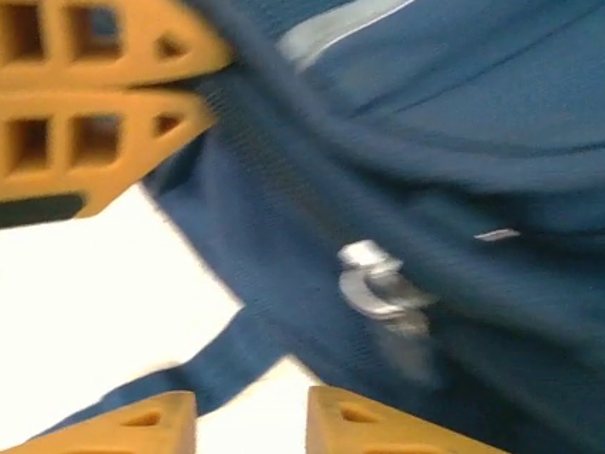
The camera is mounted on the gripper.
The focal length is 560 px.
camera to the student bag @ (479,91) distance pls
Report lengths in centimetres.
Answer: 8.0 cm.
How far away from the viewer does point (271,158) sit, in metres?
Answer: 0.107 m.
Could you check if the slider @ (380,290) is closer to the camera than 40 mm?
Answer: No.
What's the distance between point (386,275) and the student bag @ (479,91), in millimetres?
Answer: 31 mm.
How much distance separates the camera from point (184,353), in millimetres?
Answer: 222 mm.
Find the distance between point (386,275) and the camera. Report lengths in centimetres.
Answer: 9.2 cm.
